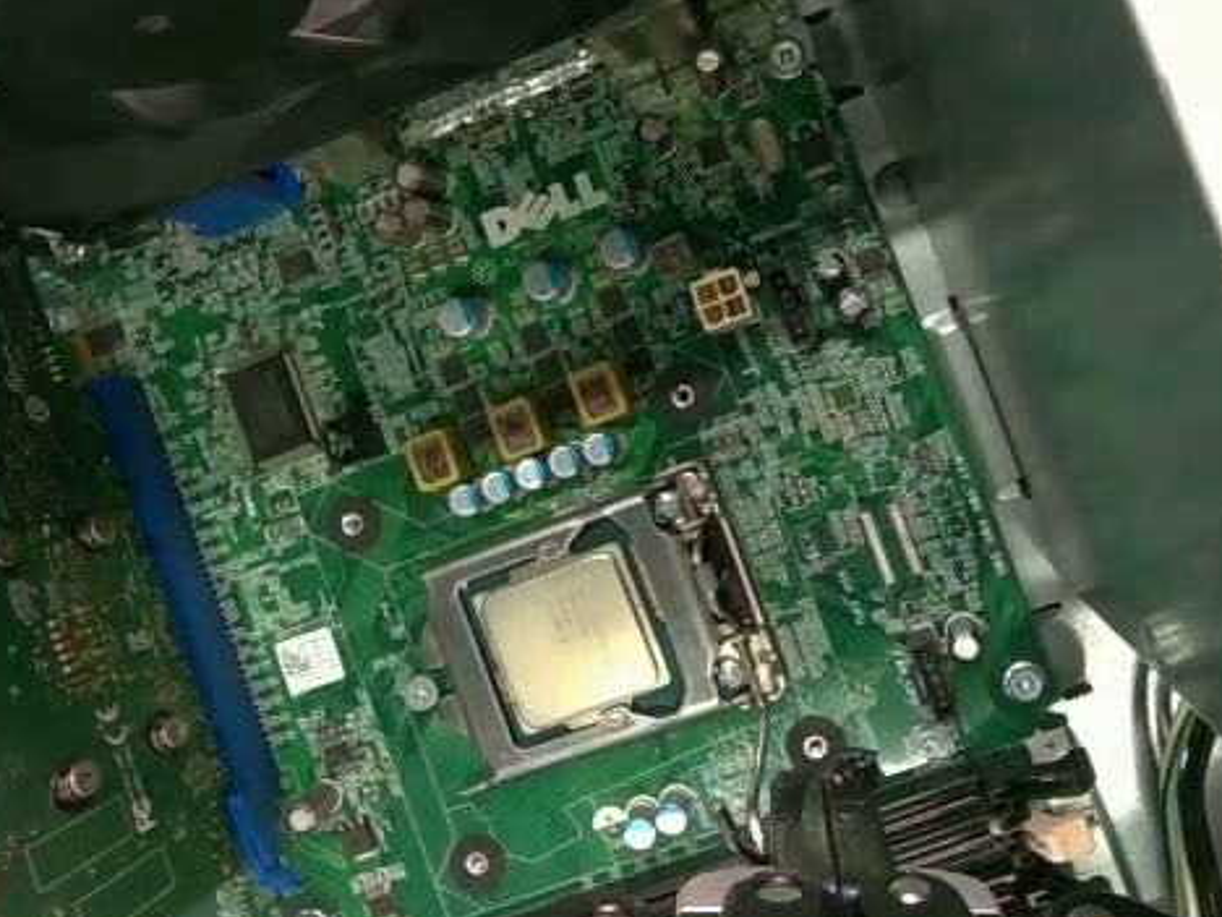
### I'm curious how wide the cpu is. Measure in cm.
3.3

